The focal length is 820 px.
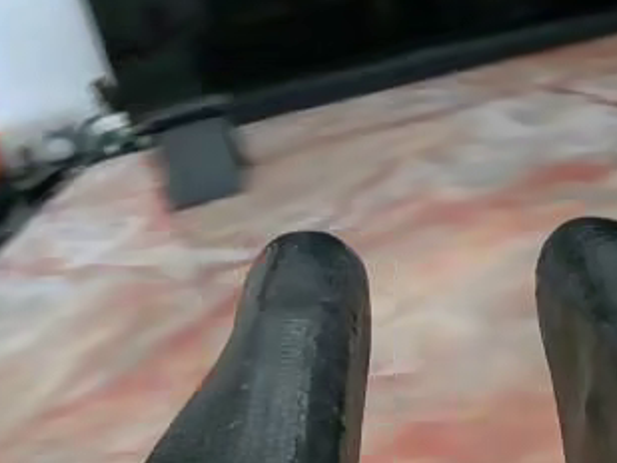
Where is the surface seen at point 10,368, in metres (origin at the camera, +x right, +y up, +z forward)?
(-0.170, -0.079, 0.491)

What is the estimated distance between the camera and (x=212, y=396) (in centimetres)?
7.0

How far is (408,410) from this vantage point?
1.098 feet

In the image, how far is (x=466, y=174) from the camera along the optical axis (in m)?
0.57

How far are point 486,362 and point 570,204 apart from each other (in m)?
0.16

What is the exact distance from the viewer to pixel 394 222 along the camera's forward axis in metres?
0.52

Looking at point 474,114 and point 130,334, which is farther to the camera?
point 474,114

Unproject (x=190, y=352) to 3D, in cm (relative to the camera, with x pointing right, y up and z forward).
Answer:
(-6.1, -6.4, 44.1)

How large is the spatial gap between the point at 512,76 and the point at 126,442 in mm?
547

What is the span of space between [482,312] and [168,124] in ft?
1.22

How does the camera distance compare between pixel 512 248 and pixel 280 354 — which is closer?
pixel 280 354

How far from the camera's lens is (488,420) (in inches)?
12.33

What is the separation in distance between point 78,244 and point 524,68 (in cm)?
45.2

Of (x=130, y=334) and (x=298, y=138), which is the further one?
(x=298, y=138)

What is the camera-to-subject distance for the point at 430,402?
33.6 centimetres

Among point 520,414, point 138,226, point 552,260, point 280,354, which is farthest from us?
point 138,226

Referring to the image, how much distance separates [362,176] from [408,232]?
5.28 inches

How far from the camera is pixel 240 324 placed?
0.269 feet

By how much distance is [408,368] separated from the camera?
0.36 m

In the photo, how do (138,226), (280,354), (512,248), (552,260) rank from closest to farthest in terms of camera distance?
(280,354)
(552,260)
(512,248)
(138,226)

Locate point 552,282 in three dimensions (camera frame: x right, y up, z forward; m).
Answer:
(0.029, -0.006, 0.096)

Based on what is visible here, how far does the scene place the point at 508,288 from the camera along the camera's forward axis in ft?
1.32

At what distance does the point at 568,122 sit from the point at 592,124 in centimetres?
2.5
